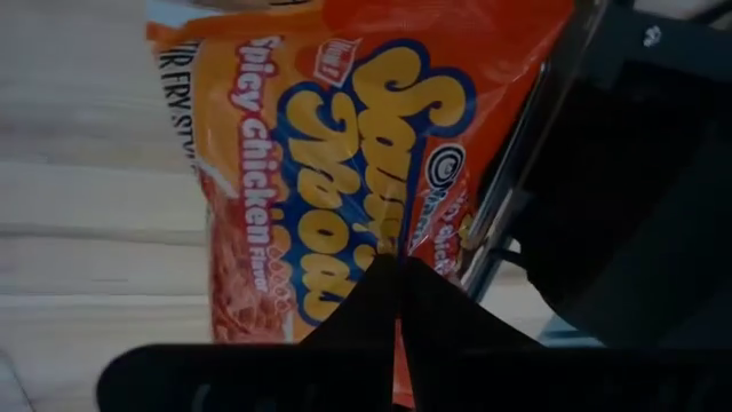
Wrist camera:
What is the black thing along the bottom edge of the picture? It looks like part of the gripper that the camera is mounted on.
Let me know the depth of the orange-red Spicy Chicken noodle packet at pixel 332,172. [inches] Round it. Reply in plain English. The range from the camera to the orange-red Spicy Chicken noodle packet at pixel 332,172 is 4 inches.
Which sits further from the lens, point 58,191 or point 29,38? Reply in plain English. From the camera's viewpoint, the farther of point 29,38 and point 58,191 is point 58,191.
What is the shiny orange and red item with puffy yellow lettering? A packet of noodles
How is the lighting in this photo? Dim
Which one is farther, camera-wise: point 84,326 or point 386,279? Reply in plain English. Of point 84,326 and point 386,279, the more remote from the camera is point 84,326.
